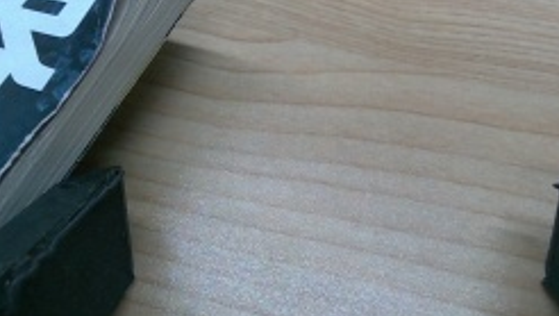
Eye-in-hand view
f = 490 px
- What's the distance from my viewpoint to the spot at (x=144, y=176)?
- It's about 11.2 cm away.
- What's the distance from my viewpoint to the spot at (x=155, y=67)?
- It's about 12.6 cm away.
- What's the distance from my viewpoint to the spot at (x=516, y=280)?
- It's about 9.8 cm away.
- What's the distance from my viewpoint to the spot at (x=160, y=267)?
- It's about 10.2 cm away.
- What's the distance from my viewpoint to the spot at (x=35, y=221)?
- It's about 7.0 cm away.
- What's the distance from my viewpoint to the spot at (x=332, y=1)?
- It's about 13.5 cm away.
